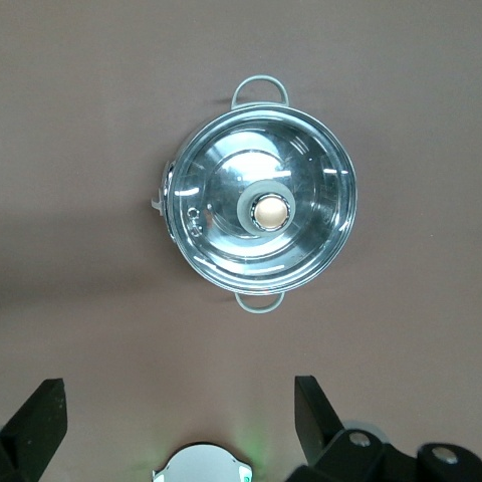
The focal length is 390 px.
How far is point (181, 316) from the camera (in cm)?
66.2
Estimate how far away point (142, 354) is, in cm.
67.5
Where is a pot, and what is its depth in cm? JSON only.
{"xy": [256, 203], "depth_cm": 43.8}
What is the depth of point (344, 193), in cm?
50.5
